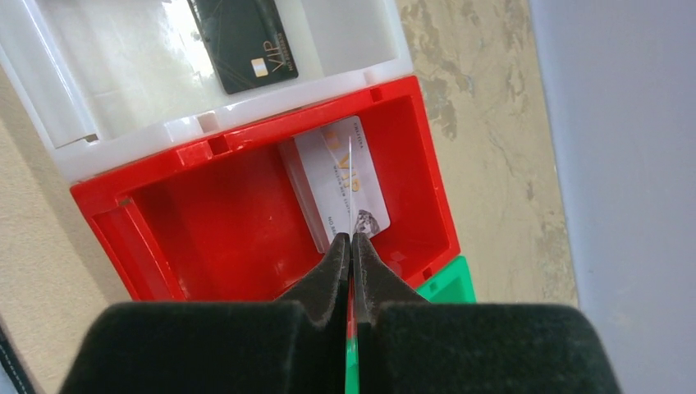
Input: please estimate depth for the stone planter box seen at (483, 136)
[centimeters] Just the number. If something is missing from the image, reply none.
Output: none
Input: How far does the red bin seen at (205, 238) lie from the point of view of this shot in centimeters? Just the number. If something is missing from the image, reply none.
Output: 21.8
Input: Are the camera and the spot at (649, 27) less than 73 cm apart?
Output: yes
